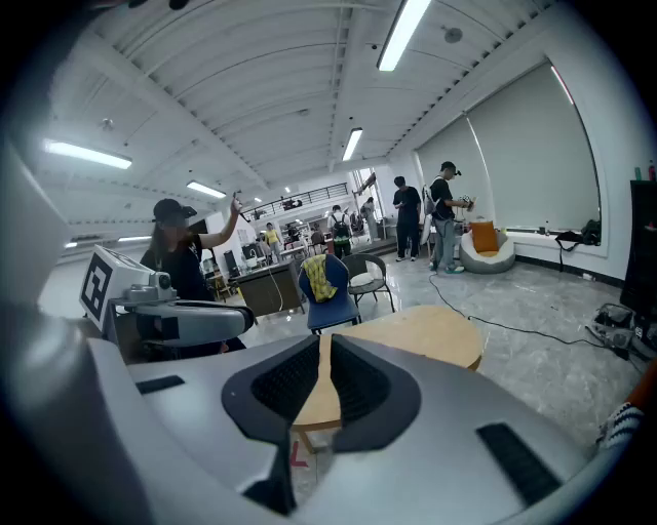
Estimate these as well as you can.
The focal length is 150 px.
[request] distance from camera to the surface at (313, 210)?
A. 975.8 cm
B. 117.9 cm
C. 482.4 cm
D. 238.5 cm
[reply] C. 482.4 cm
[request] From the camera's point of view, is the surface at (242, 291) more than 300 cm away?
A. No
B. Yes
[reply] A. No
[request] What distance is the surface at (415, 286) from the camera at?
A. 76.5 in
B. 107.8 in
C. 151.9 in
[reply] A. 76.5 in
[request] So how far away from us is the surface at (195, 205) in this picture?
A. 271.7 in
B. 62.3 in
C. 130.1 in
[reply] C. 130.1 in
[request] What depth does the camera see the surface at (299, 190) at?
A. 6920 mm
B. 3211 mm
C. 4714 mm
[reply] C. 4714 mm
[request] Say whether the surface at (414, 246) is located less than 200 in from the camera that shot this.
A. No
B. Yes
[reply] B. Yes
